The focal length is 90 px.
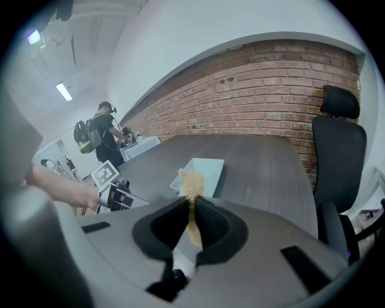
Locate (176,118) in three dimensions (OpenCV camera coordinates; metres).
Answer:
(-0.185, -0.409, 1.075)

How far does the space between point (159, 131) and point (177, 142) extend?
73.4cm

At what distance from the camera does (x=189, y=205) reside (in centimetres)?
10.0

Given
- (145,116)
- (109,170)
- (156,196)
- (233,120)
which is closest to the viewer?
(109,170)

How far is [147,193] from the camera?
1.177 feet

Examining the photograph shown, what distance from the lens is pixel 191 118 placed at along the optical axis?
3.075ft

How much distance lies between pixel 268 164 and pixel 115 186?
1.798ft

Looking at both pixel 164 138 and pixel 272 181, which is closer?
pixel 272 181

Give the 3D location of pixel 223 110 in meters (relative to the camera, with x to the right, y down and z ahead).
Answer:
(0.266, -0.347, 0.697)

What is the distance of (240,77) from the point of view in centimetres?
49.5

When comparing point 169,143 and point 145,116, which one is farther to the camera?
point 145,116

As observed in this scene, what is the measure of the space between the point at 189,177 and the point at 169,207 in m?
0.044

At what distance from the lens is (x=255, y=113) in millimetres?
556

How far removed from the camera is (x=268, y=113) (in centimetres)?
49.4

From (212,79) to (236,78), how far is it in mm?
190

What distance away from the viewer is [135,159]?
773 millimetres

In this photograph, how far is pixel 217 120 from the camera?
76.8cm
